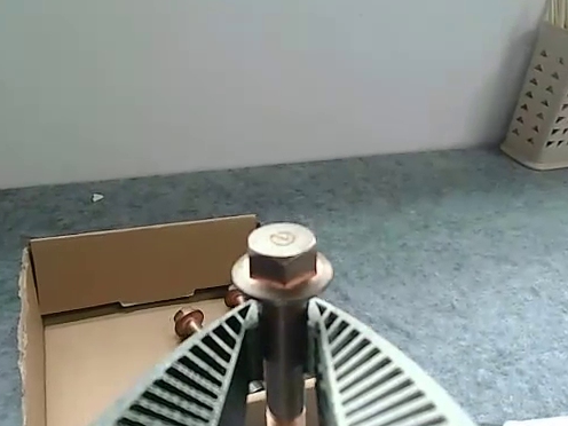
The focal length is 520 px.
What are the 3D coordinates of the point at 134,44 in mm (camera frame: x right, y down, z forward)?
(-124, -140, 442)

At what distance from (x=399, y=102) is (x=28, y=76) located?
36.6cm

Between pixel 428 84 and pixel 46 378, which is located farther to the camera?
pixel 428 84

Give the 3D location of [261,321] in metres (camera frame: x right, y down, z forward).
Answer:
(-0.005, 0.025, 0.117)

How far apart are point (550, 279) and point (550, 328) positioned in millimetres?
66

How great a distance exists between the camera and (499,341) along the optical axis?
1.210ft

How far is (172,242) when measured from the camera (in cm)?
35.0

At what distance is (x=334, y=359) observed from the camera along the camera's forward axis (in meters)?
0.102

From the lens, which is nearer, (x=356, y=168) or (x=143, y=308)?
(x=143, y=308)

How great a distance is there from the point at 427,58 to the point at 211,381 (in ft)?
1.740

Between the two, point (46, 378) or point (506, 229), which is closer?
point (46, 378)

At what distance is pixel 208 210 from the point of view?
1.535 ft

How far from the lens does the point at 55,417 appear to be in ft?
0.918

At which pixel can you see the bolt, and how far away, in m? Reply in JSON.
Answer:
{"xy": [284, 349], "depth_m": 0.118}

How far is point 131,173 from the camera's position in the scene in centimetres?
50.2

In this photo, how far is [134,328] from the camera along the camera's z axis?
33.8 centimetres

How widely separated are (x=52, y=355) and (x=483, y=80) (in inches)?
21.04

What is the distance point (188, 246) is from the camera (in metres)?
0.356
